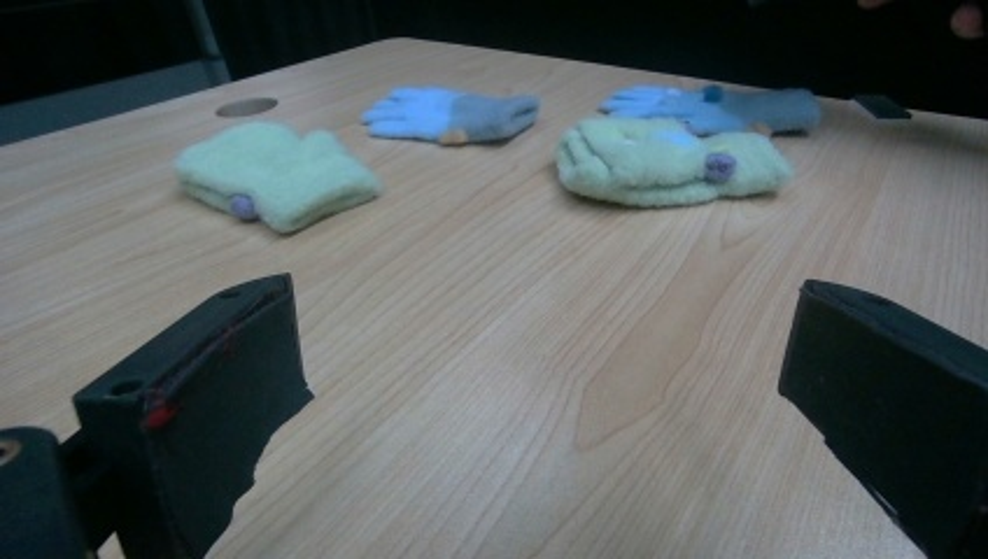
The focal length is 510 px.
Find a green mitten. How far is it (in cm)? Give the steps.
Pixel: (276, 178)
Edge pixels: (175, 161), (376, 193)
Apparent size = sqrt((376 - 175)**2 + (193 - 161)**2) = 204 px
True size ~ 11.5 cm
Distance = focal length * true size / apparent size = 510 * 11.5 / 204 = 28.8 cm
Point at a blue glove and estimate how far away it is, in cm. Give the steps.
Pixel: (448, 117)
Edge pixels: (364, 116), (534, 116)
Apparent size = 534 - 364 = 170 px
True size ~ 12.5 cm
Distance = focal length * true size / apparent size = 510 * 12.5 / 170 = 37.5 cm
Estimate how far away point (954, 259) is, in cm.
21.2
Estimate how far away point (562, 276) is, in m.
0.215
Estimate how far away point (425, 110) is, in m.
0.361
